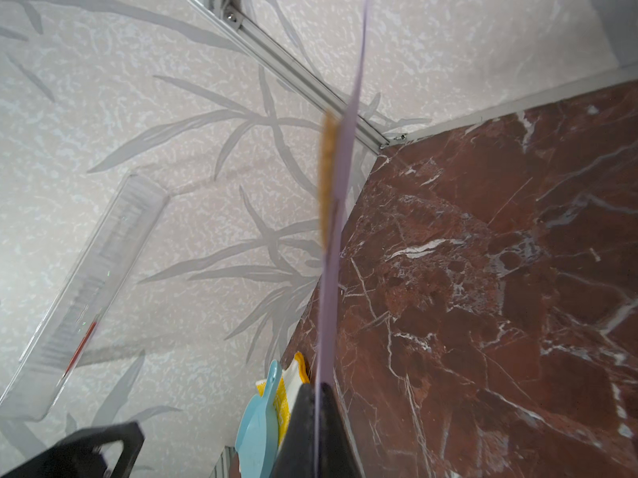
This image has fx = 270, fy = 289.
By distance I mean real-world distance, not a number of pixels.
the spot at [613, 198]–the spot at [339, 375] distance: 34.4 cm
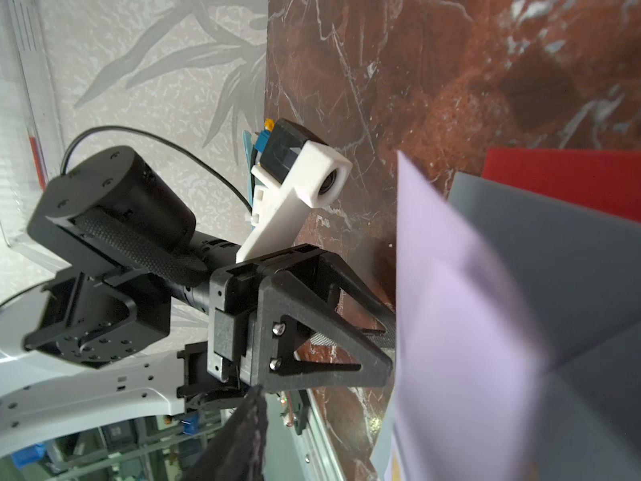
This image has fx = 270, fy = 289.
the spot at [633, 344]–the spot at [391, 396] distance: 14.9 cm
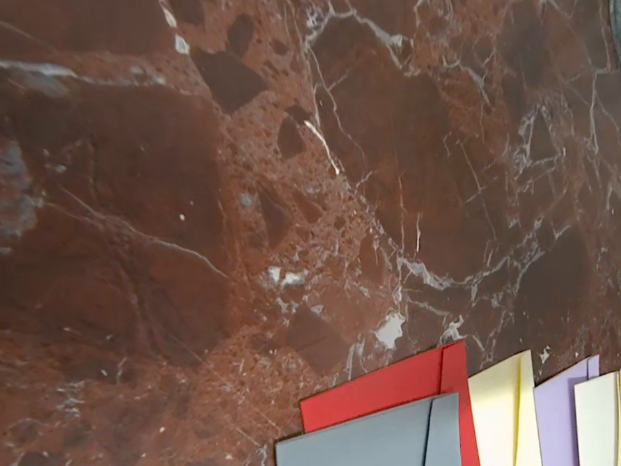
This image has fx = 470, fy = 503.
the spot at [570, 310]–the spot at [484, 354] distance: 12.5 cm
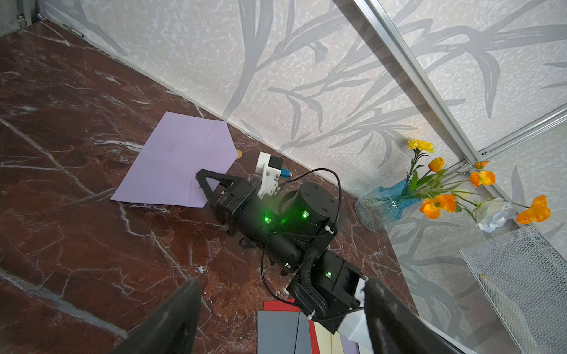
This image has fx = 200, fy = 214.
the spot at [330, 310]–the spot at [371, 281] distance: 19.7 cm
